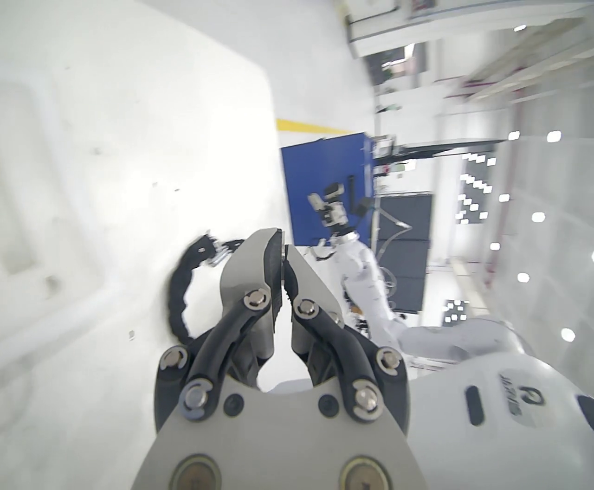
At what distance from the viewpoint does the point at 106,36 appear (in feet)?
0.71

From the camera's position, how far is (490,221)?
5.40 m

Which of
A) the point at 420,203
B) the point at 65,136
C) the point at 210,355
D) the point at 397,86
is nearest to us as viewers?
the point at 210,355

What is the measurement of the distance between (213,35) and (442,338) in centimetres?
178.5

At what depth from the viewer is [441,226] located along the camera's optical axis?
19.457 ft

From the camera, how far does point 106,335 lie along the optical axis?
23.3 cm

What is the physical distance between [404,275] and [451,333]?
383.2 centimetres

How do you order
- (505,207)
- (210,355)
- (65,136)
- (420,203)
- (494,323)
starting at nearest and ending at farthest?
(210,355) < (65,136) < (494,323) < (420,203) < (505,207)

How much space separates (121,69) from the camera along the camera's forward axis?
23.8 centimetres

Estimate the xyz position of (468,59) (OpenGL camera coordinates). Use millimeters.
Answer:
(4450, 4567, -4847)

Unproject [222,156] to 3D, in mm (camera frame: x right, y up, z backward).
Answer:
(-113, 169, -402)

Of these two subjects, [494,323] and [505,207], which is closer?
[494,323]

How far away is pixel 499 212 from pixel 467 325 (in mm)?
6949

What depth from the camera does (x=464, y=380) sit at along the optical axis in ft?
1.21

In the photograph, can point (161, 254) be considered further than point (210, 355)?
Yes

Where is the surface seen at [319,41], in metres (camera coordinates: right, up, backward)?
(0.486, 2.784, -2.837)

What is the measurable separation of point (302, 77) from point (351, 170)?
2.26m

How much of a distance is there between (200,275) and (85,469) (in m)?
0.26

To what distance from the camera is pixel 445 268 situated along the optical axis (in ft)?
19.81

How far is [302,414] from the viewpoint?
2.27 inches

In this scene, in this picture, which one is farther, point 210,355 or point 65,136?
point 65,136

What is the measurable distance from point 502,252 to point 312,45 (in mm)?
6338

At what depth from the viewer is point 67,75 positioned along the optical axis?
7.50 inches
